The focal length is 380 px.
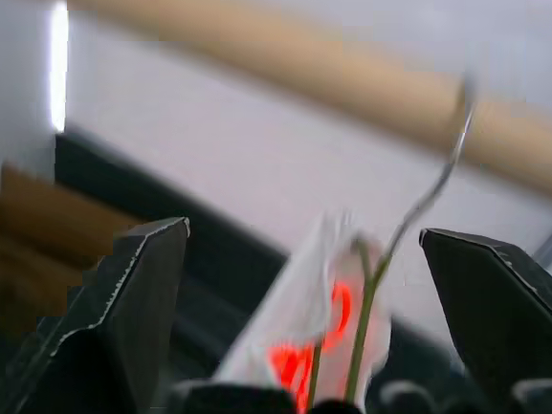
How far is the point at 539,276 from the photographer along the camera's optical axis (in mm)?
70

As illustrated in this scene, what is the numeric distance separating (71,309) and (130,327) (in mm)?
10

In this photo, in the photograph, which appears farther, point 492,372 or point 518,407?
point 492,372

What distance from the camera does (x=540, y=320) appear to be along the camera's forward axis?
63mm

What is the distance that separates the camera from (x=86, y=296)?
62 mm

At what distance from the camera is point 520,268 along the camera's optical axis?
71 millimetres

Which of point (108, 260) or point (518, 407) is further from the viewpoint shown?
point (108, 260)

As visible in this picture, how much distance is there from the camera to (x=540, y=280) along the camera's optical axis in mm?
69

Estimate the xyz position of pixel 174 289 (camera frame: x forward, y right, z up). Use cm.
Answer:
(9.3, -2.5, -2.0)

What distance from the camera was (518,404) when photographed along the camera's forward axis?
0.050 meters

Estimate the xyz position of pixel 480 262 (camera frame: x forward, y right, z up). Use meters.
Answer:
(0.079, 0.043, -0.012)

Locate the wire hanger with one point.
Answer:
(396, 238)

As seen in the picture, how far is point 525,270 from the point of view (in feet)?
0.233

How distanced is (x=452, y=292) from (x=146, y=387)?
2.78 inches

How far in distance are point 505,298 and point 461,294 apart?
0.048 ft

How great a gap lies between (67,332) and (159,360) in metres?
0.028

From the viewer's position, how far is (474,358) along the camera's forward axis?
3.11 inches
